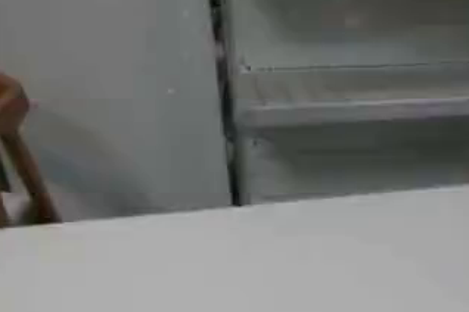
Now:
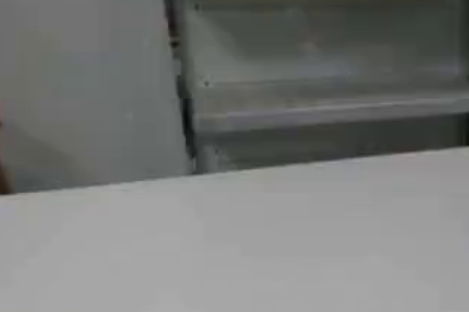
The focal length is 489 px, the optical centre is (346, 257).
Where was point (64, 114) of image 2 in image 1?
[97, 96]
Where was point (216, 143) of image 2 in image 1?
[256, 135]
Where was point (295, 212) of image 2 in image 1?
[372, 280]
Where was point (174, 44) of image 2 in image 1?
[217, 25]
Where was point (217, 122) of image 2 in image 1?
[259, 115]
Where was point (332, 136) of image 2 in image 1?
[382, 129]
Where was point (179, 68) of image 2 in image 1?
[220, 52]
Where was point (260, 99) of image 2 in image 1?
[307, 88]
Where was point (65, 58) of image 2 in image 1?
[100, 36]
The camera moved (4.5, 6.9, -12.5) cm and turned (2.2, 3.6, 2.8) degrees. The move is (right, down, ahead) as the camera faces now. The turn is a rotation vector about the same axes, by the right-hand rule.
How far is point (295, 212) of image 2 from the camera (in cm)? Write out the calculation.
Same point in image 1: (372, 280)
Lens distortion: small
Corrected for the turn = (372, 280) rotated by (-2.2, -3.6, -2.8) degrees = (343, 298)
Shift in y = 298 − 212 = 86 px
Pixels from centre = 298 − 257 = 41 px
Depth = (focal length × move down − pixels from centre × move ahead) / shift = (489 × 6.9 − 41 × (-12.5)) / 86 = (3374.1 − (-512.5)) / 86 = 3886.6 / 86 = 45.2 cm
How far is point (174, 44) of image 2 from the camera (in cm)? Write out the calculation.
Same point in image 1: (217, 25)
Lens distortion: small
Corrected for the turn = (217, 25) rotated by (-2.2, -3.6, -2.8) degrees = (175, 51)
Shift in y = 51 − 44 = 7 px, too small to triangulate
Estimated depth ≈ 93.6 cm
